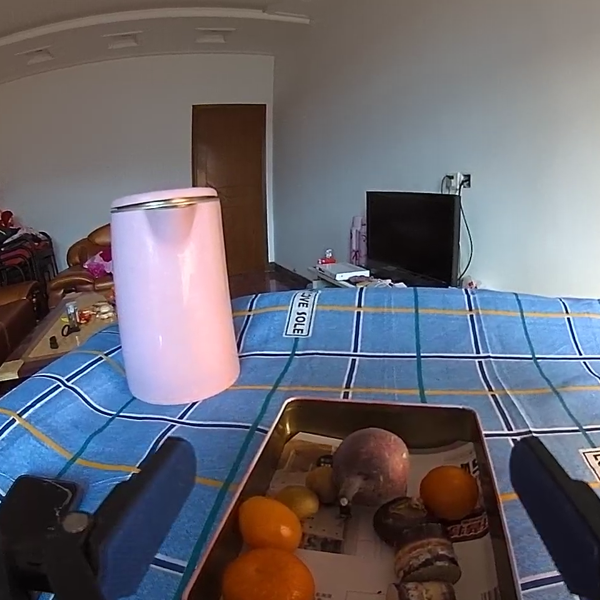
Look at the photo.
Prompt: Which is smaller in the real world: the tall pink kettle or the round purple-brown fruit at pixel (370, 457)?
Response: the round purple-brown fruit

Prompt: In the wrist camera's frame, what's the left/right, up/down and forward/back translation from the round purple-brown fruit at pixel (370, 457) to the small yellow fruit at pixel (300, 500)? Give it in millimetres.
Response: 43 millimetres left, 32 millimetres down, 6 millimetres forward

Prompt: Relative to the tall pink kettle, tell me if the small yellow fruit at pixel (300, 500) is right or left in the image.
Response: right

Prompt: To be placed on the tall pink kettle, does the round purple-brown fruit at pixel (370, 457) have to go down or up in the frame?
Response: up

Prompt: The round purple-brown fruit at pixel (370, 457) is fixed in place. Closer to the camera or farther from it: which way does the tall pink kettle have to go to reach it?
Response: closer

